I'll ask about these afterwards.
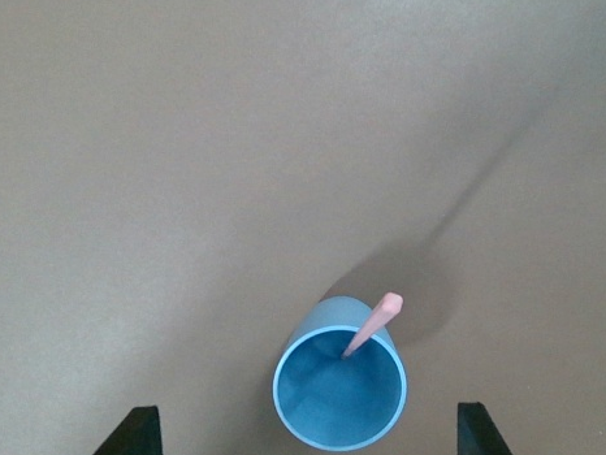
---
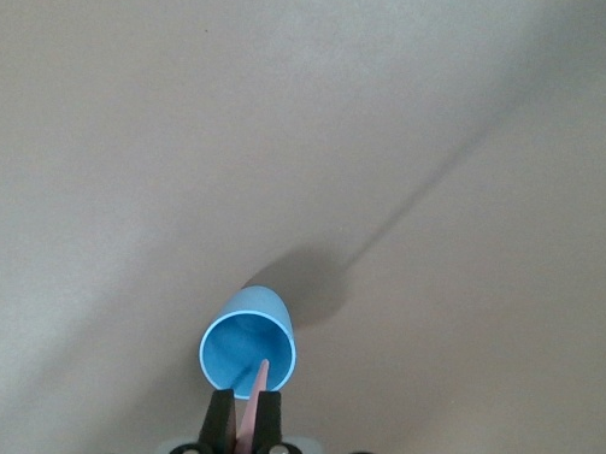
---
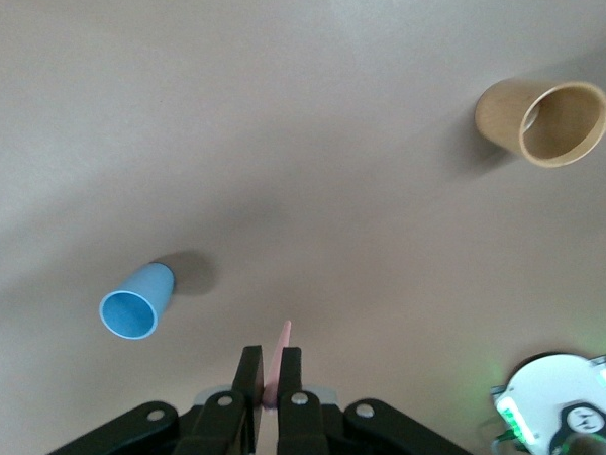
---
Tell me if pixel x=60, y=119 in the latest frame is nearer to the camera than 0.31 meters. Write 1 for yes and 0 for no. 0
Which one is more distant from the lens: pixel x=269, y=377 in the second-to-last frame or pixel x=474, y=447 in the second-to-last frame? pixel x=474, y=447 in the second-to-last frame
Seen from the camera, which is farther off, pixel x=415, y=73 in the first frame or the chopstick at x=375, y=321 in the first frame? pixel x=415, y=73 in the first frame
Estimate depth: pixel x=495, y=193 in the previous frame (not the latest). about 0.456 meters
